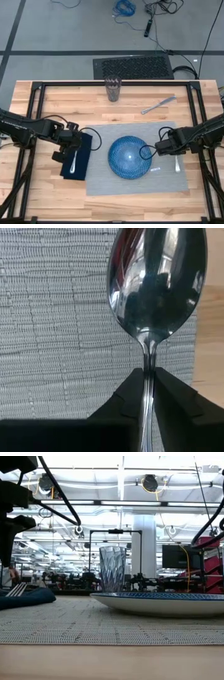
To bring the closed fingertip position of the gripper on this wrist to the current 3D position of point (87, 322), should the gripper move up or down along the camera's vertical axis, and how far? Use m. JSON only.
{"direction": "up", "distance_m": 0.029}

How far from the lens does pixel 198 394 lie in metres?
0.070

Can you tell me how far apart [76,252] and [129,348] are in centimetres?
6.4

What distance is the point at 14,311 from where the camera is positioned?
0.389 feet

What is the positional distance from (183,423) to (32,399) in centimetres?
10.7

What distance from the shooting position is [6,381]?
0.132 metres

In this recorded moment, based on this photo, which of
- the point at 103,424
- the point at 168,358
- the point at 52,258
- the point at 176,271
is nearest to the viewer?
the point at 103,424

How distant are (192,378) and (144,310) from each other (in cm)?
7.9

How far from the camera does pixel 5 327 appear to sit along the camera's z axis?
121 millimetres

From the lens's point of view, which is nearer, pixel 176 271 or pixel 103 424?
pixel 103 424

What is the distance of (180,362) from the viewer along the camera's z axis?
5.35 inches

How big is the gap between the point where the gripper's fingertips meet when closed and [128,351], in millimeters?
27

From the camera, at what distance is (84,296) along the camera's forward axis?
118 mm

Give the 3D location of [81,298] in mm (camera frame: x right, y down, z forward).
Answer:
(-17, -24, 118)

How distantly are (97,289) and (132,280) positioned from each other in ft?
0.122

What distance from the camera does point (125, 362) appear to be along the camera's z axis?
0.436ft

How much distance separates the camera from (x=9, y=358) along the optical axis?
0.416 feet

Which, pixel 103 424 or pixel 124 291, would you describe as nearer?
pixel 103 424

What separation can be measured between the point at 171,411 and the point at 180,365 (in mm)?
71

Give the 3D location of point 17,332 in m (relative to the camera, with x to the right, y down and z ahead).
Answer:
(-0.055, -0.005, 0.122)

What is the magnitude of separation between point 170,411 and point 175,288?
0.050 metres

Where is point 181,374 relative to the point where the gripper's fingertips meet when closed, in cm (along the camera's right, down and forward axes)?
(3.1, 0.5, 3.1)

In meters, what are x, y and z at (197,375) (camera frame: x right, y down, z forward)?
(0.062, 0.025, 0.140)

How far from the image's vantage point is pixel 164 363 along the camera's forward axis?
0.441ft

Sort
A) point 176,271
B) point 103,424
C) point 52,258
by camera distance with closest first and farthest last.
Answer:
point 103,424
point 176,271
point 52,258

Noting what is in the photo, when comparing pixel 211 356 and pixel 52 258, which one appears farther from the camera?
pixel 211 356

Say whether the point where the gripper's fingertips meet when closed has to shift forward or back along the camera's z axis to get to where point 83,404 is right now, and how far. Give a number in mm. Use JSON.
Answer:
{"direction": "forward", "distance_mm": 33}
